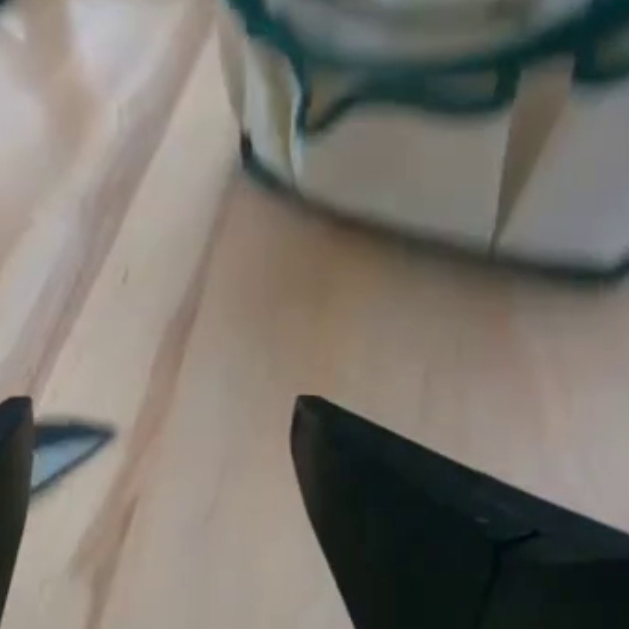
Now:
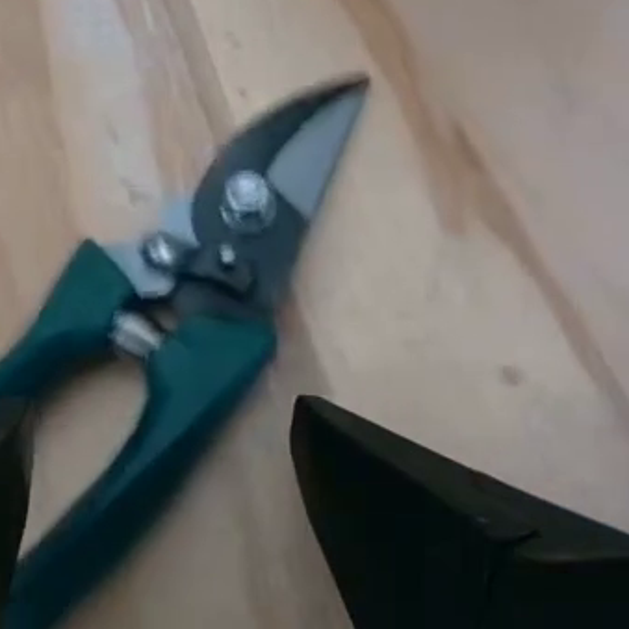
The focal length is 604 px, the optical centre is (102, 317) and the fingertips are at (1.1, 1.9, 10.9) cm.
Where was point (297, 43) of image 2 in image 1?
[106, 380]
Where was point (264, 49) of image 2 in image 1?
[90, 372]
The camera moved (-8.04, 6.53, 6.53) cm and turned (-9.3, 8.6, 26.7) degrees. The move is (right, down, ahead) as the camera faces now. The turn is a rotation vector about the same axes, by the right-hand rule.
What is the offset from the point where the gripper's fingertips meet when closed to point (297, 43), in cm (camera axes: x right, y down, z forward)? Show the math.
Same point in image 1: (106, 380)
Lens distortion: small
With the camera's turn undone = (106, 380) rotated by (9.3, -8.6, -26.7) degrees = (24, 298)
Shift in x = 24 − 297 = -273 px
Pixels from centre = 24 − 102 = -78 px
Depth = (focal length × move right − pixels from centre × move ahead) ÷ shift = (604 × (-8.04) − (-78) × 6.53) ÷ (-273) = (-4856.16 − (-509.34)) ÷ (-273) = -4346.82 ÷ (-273) = 15.9 cm
Right of the camera = (x − centre x) × depth ÷ focal length = (297 − 102) × 15.9 ÷ 604 = 5.1 cm
Down from the camera = (y − centre y) × depth ÷ focal length = (43 − 317) × 15.9 ÷ 604 = -7.2 cm
From the fingertips = (right, down, depth) − fingertips = (5.1, -7.2, 15.9) − (1.1, 1.9, 10.9) = (4.0, -9.1, 5.0) cm
Between the fingers? no
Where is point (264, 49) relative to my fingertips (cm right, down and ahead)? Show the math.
Same point in image 1: (90, 372)
Lens distortion: small
With the camera's turn undone = (90, 372) rotated by (9.3, -8.6, -26.7) degrees = (5, 298)
Shift in x = 5 − 264 = -259 px
Pixels from centre = 5 − 102 = -97 px
Depth = (focal length × move right − pixels from centre × move ahead) ÷ shift = (604 × (-8.04) − (-97) × 6.53) ÷ (-259) = (-4856.16 − (-633.41)) ÷ (-259) = -4222.75 ÷ (-259) = 16.3 cm
Right of the camera = (x − centre x) × depth ÷ focal length = (264 − 102) × 16.3 ÷ 604 = 4.4 cm
Down from the camera = (y − centre y) × depth ÷ focal length = (49 − 317) × 16.3 ÷ 604 = -7.2 cm
From the fingertips = (right, down, depth) − fingertips = (4.4, -7.2, 16.3) − (1.1, 1.9, 10.9) = (3.3, -9.1, 5.4) cm
Between the fingers? no
